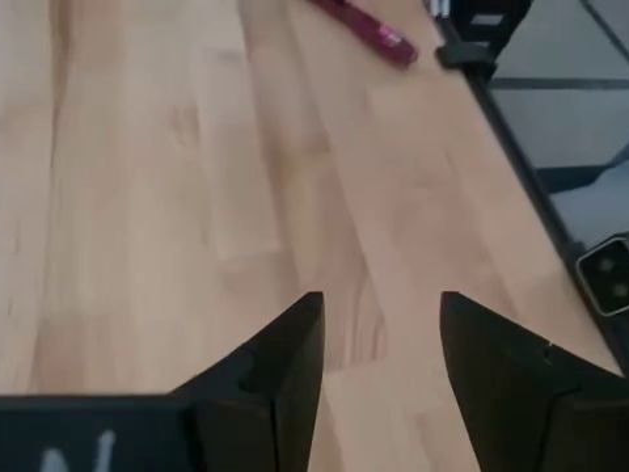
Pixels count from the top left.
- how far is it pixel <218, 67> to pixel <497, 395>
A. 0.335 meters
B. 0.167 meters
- A
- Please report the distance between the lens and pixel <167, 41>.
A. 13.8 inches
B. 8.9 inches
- A
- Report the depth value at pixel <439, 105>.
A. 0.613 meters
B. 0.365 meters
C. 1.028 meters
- B
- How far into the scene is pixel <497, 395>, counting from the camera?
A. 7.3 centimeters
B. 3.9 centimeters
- A
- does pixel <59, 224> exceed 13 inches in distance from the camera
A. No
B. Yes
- A
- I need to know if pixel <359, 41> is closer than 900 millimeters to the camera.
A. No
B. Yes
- B
